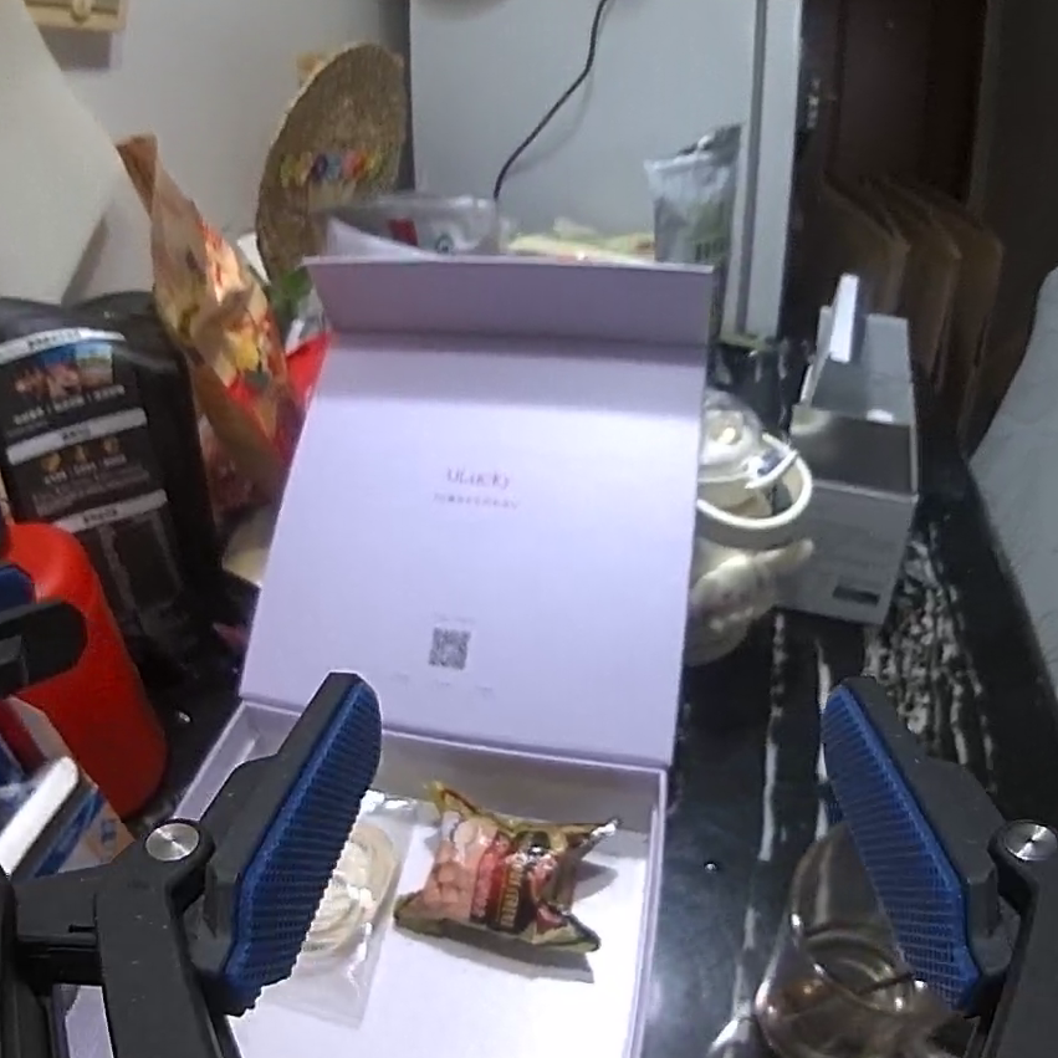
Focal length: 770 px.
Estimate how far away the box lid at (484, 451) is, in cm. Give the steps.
Actual size ≈ 24.5 cm
Endpoints: (455, 739), (505, 258)
Size in pixels = √((505 - 455)² + (739 - 258)²) = 484 px
Distance from the camera = focal length · actual size / size in pixels = 770 · 24.5 / 484 = 39.0 cm
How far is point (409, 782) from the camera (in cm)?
36.1
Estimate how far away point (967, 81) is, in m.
3.071
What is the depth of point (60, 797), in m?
0.258
